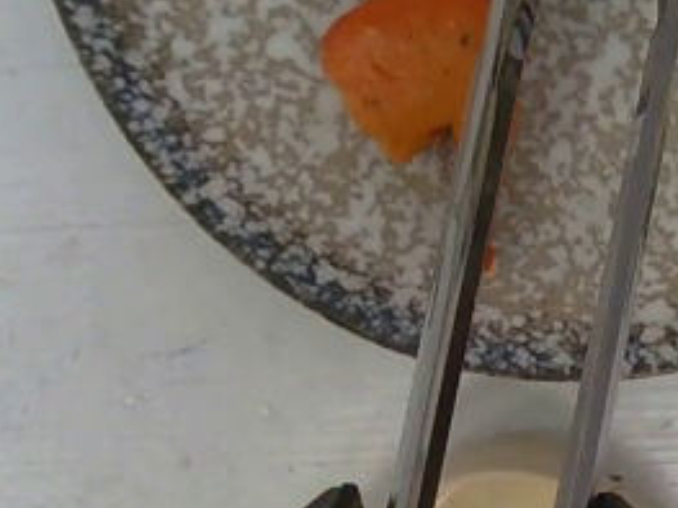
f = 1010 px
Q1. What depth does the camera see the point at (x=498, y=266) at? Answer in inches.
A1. About 10.8 inches from the camera.

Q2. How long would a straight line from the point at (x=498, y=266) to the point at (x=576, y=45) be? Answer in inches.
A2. I'd say 2.4 inches.

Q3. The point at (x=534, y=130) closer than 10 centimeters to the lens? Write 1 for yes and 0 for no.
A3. 0

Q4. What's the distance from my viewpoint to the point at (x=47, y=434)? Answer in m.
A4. It's roughly 0.318 meters from the lens.

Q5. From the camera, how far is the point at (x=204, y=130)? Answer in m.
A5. Depth: 0.282 meters.

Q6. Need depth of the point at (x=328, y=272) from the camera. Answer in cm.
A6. I'd say 27.5 centimeters.

